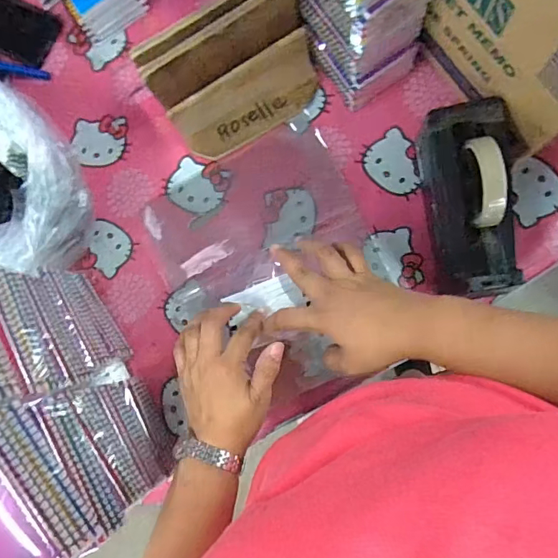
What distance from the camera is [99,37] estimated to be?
2.078 ft

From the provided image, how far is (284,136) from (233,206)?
4.32 inches

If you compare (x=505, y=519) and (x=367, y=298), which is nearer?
(x=505, y=519)

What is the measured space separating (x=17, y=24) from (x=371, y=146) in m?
0.553

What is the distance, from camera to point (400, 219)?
58.6cm

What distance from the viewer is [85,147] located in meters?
0.647

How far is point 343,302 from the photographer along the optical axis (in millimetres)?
405

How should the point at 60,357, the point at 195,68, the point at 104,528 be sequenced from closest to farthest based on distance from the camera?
the point at 104,528, the point at 60,357, the point at 195,68

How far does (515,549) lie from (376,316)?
9.34 inches

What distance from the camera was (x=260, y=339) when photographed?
1.413 feet

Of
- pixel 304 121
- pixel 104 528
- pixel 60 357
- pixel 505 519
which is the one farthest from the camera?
pixel 304 121

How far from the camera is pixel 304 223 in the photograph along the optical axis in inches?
23.80

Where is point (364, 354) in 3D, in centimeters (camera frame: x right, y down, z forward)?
(7.3, 6.6, 40.2)

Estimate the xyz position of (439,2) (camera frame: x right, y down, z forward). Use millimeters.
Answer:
(161, -276, 491)

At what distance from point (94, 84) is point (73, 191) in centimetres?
19.7

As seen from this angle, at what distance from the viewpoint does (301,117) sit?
0.611m

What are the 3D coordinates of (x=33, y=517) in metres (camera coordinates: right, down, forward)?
(-0.177, 0.172, 0.319)

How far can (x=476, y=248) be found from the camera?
0.496 m

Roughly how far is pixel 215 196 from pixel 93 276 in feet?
0.653

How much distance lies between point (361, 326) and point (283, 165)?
0.287 m

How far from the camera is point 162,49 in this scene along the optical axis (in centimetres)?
51.7

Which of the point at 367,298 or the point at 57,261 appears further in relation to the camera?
the point at 57,261

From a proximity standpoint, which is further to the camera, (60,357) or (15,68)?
(15,68)
